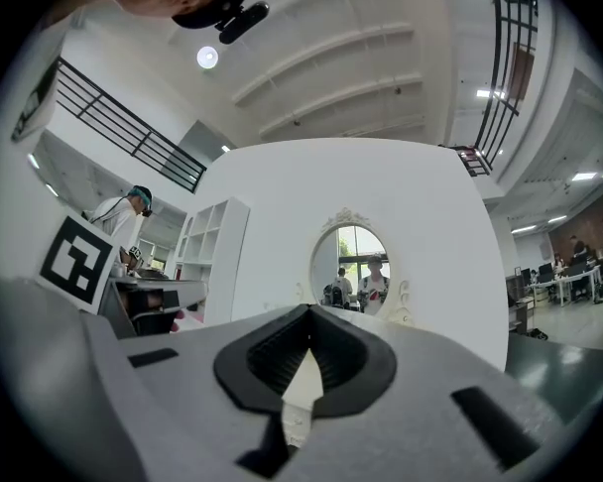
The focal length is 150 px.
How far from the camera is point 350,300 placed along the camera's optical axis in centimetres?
75.6

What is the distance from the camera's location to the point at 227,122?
12.243ft

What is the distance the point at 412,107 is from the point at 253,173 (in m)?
5.100

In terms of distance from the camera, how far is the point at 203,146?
3.729 metres

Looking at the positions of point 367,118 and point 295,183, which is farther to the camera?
point 367,118

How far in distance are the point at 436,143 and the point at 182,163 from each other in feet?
22.639

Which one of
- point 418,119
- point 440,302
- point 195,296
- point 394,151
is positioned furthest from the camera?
point 418,119

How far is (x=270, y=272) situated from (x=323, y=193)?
710 mm

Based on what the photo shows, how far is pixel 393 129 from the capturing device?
3.591m

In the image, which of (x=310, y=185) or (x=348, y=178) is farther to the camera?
(x=310, y=185)

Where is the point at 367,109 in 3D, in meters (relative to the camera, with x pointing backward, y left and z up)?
(-3.286, -1.942, 3.932)

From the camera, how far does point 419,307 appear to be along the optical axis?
559 mm

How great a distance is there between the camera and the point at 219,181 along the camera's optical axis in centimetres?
229.2

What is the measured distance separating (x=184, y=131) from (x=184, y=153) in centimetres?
103.8

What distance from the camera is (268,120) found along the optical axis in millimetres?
4281

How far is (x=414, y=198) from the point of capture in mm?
735

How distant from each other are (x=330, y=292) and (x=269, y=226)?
74.6 cm

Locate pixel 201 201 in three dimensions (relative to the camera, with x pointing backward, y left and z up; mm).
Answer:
(-2448, 1859, 705)

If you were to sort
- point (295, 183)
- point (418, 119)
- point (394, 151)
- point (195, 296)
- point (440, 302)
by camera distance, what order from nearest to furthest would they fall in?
point (195, 296) < point (440, 302) < point (394, 151) < point (295, 183) < point (418, 119)

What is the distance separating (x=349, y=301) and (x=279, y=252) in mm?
603

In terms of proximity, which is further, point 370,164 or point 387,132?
point 387,132

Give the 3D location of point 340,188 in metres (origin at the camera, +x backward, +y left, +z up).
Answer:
(-1.016, -0.282, 0.376)

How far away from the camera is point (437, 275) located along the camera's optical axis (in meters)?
0.561
